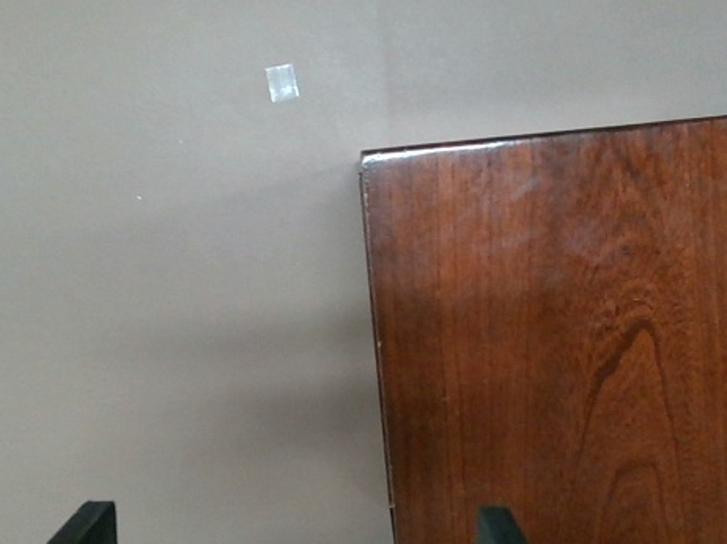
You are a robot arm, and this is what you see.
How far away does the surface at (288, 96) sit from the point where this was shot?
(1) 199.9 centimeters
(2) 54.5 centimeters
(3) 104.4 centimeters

2

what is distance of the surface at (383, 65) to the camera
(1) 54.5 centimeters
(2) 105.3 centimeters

1

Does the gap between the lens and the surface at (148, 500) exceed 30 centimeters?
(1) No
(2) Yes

2

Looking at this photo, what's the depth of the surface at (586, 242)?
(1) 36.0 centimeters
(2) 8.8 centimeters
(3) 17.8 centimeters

1

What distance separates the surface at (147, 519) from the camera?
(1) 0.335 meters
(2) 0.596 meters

2

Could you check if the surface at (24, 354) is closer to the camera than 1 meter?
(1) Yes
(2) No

1

